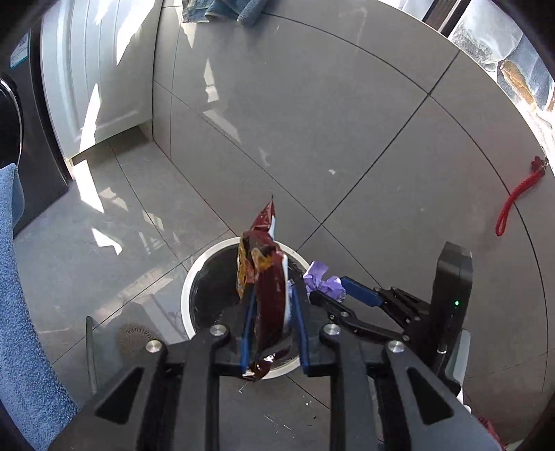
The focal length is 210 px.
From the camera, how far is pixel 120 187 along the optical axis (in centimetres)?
62.4

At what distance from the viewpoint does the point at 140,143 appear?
0.752m

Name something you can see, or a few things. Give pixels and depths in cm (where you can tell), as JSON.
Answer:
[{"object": "red cord", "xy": [525, 185]}, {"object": "purple bag", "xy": [324, 284], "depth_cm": 22.2}, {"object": "round white-rimmed trash bin", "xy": [189, 278], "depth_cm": 31.7}, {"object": "dark red snack bag", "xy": [269, 288], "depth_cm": 9.3}]

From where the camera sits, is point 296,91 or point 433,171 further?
point 296,91

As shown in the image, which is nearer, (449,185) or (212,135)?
(449,185)

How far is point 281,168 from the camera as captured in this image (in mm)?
400

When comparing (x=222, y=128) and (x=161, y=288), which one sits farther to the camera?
(x=161, y=288)

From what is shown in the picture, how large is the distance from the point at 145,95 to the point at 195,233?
22.60 inches

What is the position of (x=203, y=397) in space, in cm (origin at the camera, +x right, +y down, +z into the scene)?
(-2.0, 4.5, 4.3)

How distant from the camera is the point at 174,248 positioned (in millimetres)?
603

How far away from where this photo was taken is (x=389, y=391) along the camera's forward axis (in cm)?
4.8

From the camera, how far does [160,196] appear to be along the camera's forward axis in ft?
2.191

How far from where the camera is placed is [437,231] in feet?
0.806

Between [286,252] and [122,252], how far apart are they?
0.508m

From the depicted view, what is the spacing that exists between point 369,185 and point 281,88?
0.214 meters

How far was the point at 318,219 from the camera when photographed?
41.0 centimetres

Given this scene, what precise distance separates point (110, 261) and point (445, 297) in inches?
28.78

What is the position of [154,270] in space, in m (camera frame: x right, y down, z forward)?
(-0.352, 0.107, 0.548)
